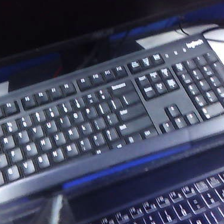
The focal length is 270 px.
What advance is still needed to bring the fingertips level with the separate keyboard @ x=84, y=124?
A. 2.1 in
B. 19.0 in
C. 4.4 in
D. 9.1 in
D.
